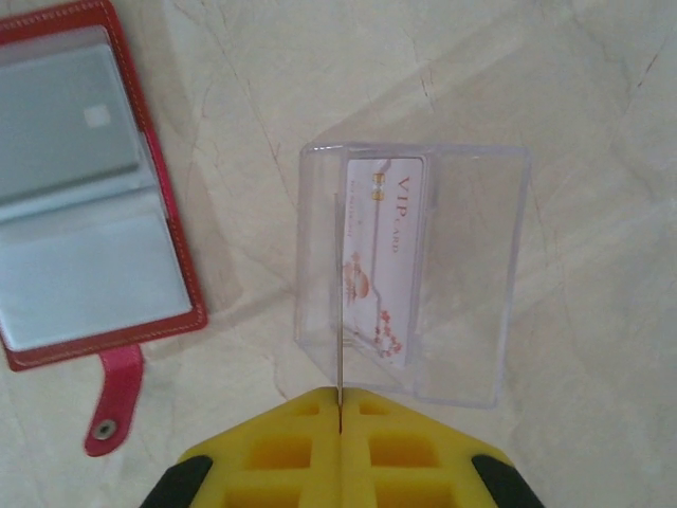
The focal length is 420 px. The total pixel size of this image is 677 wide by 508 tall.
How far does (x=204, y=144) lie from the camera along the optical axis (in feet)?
0.66

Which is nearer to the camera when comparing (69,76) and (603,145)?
(69,76)

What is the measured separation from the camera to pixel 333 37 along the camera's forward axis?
0.20m

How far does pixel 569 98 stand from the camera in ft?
0.68

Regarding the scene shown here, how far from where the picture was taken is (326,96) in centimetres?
20.0

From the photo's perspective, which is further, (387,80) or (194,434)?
(194,434)

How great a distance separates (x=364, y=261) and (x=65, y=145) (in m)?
0.15

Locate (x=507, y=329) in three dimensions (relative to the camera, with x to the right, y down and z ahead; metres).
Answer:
(0.096, 0.041, 0.228)

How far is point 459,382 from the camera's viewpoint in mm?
233

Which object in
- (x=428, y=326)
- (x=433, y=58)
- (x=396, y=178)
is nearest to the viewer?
(x=396, y=178)

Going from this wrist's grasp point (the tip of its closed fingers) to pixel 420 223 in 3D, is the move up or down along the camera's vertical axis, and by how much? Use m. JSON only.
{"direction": "up", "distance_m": 0.047}

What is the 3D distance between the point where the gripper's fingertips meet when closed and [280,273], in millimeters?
128

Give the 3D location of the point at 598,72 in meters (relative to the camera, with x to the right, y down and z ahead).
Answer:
(0.131, -0.091, 0.204)

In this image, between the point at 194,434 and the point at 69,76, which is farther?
the point at 194,434

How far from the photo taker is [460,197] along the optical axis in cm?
21.2

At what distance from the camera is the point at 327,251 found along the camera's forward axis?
0.702ft

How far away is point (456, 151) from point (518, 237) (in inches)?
2.23

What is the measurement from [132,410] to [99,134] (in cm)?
13.1

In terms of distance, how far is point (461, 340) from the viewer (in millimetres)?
228

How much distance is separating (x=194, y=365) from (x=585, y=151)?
0.765 ft

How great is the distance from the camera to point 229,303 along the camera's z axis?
0.22m

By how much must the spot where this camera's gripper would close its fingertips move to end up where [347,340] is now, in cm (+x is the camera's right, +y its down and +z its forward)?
(0.6, 1.0, 12.9)

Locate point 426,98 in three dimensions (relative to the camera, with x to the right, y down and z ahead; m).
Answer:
(0.046, -0.077, 0.203)

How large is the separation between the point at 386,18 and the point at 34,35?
158 millimetres

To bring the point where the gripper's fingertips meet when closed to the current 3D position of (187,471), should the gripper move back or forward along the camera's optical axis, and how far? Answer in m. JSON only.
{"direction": "back", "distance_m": 0.033}

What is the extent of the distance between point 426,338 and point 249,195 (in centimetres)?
12.1

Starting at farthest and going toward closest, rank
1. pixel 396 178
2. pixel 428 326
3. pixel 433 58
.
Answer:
pixel 428 326
pixel 433 58
pixel 396 178
